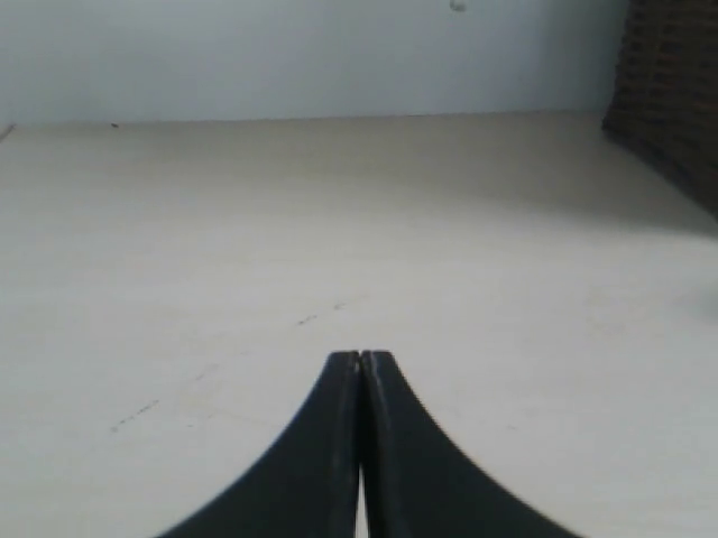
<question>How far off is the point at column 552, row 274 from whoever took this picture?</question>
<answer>Around 43.9 cm.</answer>
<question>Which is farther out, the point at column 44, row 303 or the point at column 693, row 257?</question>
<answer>The point at column 693, row 257, it's more distant.</answer>
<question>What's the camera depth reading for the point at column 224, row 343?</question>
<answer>That's 36.6 cm.</answer>
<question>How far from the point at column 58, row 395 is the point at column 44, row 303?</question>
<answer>Straight line: 9.6 cm.</answer>
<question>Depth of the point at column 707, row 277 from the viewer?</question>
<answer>It's 44.0 cm away.</answer>
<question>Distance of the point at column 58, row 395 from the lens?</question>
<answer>The point at column 58, row 395 sits about 32.7 cm away.</answer>
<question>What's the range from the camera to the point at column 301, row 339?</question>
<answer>About 37.1 cm from the camera.</answer>
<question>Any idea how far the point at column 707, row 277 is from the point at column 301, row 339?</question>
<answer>Looks like 32.4 cm.</answer>
